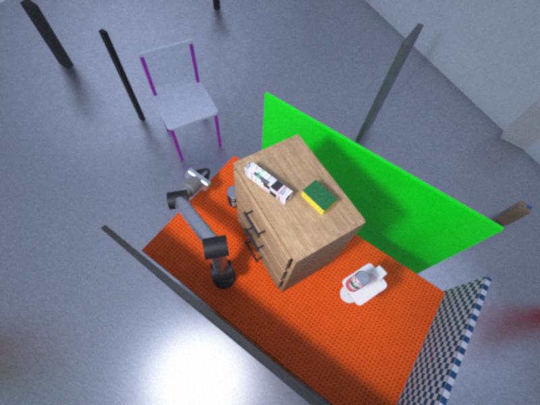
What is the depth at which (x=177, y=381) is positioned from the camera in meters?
2.025

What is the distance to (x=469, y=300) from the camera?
1.205 meters

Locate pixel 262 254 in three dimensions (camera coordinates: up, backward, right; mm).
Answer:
(-231, -1342, -31)

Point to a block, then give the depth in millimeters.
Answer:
(377, 274), 1187 millimeters

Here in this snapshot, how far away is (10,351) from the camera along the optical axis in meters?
2.050

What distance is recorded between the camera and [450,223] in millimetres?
1514

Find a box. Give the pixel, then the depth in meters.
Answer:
(268, 182), 1.037 meters

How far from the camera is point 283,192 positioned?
1023 mm

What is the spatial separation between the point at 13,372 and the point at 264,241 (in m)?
2.087

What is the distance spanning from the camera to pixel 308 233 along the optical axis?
1009mm

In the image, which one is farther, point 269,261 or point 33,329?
point 33,329

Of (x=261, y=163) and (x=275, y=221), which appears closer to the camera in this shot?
(x=275, y=221)

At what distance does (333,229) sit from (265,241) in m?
0.285

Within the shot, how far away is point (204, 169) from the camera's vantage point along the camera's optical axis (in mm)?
1548

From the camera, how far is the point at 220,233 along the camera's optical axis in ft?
4.979

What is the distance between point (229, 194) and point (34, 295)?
72.06 inches

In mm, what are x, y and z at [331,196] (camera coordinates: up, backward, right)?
(22, -1034, 210)

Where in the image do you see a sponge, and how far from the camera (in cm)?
[318, 197], 102.9 cm

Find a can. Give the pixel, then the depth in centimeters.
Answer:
[358,281], 108.0 centimeters

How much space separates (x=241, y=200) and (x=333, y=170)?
0.755 metres

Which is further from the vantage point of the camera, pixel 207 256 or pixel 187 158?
pixel 187 158
